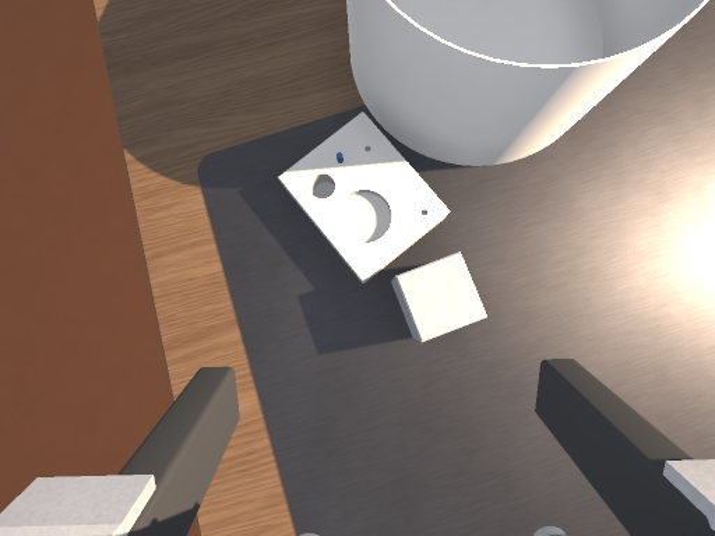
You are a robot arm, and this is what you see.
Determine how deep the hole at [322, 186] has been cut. 2cm
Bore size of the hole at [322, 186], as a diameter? 2cm
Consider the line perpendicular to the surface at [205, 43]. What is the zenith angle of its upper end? 0 deg
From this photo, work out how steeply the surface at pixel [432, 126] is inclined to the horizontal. 90 deg
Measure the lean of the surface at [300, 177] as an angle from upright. 90 deg
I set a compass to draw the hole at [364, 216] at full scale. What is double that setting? 4cm
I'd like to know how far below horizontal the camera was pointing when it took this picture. 83 deg
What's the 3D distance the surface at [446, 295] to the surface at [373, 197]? 9cm
